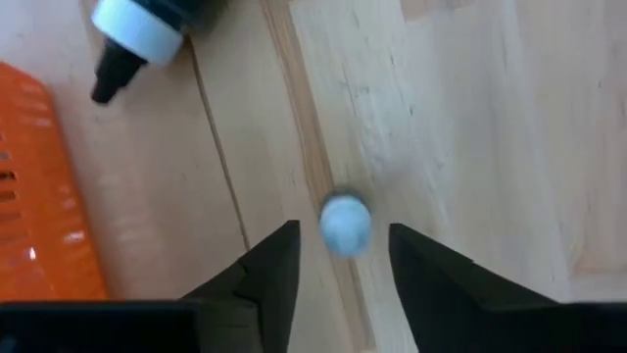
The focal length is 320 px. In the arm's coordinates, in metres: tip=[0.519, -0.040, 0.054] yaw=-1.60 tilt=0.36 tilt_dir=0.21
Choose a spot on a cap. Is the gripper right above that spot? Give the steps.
Cap: pixel (345, 225)
Going straight down, the gripper lands at: (345, 235)
Offset right in the picture ≈ 0.000 m
Offset up in the picture ≈ 0.006 m
Picture right, in the arm's axes = (cos(yaw), sin(yaw)) = (cos(-1.60), sin(-1.60)) = (-0.029, -1.000)
Picture up, in the arm's axes = (-sin(yaw), cos(yaw)) = (1.000, -0.029)
Move = offset right * picture right + offset up * picture up = 0.000 * (-0.029, -1.000) + 0.006 * (1.000, -0.029) = (0.006, 0.000) m
New position = tip + move = (0.519, -0.040) + (0.006, 0.000) = (0.525, -0.040) m
Distance to move = sqrt(0.006^2 + 0.000^2) = 0.006 m
Lined up (within 0.02 m)? 0.006 < 0.02, so yes
